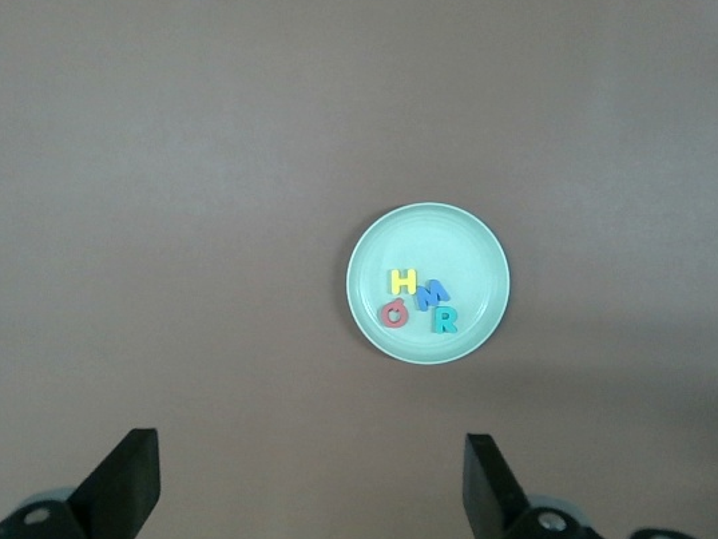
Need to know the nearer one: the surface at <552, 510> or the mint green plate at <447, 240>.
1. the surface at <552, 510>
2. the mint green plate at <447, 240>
1.
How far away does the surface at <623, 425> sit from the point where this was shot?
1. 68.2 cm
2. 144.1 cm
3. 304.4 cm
1.
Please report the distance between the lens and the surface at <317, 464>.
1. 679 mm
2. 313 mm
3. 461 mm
1.
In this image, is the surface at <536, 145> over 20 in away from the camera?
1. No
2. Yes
2.
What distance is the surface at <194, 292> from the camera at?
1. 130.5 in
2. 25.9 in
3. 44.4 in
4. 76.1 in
2.
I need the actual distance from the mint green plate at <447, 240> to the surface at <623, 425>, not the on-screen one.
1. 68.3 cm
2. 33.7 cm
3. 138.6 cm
2.
